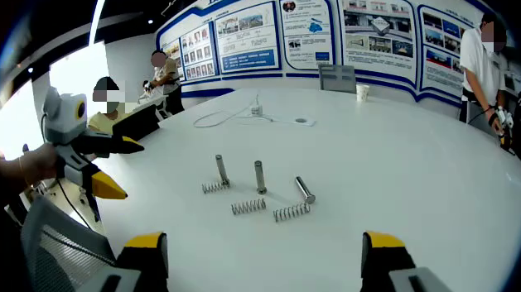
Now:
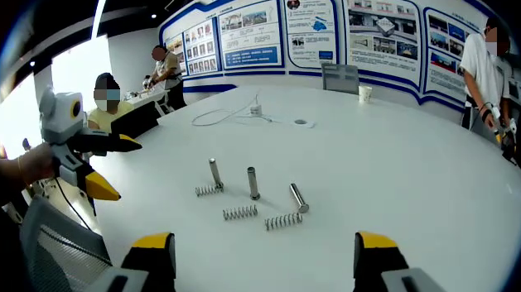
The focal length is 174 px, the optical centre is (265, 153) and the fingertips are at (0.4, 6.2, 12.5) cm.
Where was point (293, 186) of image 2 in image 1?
[298, 179]
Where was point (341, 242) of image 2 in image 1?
[348, 231]
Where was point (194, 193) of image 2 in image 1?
[200, 190]
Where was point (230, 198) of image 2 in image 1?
[237, 194]
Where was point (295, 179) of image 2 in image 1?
[300, 173]
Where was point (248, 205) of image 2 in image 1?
[255, 199]
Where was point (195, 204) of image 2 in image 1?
[201, 201]
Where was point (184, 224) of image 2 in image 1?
[191, 220]
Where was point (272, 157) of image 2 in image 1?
[276, 153]
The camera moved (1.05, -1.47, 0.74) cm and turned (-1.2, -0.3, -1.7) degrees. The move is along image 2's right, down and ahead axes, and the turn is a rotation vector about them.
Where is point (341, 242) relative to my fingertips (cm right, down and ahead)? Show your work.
Same point in image 1: (348, 231)
Lens distortion: too large to triangulate
Estimated depth ≈ 19.2 cm
Right of the camera ≈ 10.0 cm
Down from the camera ≈ 11.8 cm
From the fingertips = (right, down, depth) − fingertips = (10.0, 11.8, 19.2) − (0.4, 6.2, 12.5) = (9.6, 5.6, 6.7) cm
Is that point where the fingertips would close? no
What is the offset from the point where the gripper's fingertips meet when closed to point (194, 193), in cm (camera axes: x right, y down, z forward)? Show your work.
Same point in image 1: (200, 190)
Lens distortion: small
Corrected for the turn = (200, 190) rotated by (1.2, 0.3, 1.7) degrees = (200, 184)
Disparity in y = 184 − 193 = -9 px, too small to triangulate
Estimated depth ≈ 29.4 cm
Right of the camera ≈ -13.1 cm
Down from the camera ≈ 7.4 cm
From the fingertips = (right, down, depth) − fingertips = (-13.1, 7.4, 29.4) − (0.4, 6.2, 12.5) = (-13.5, 1.2, 16.9) cm
Is that point where the fingertips would close? no
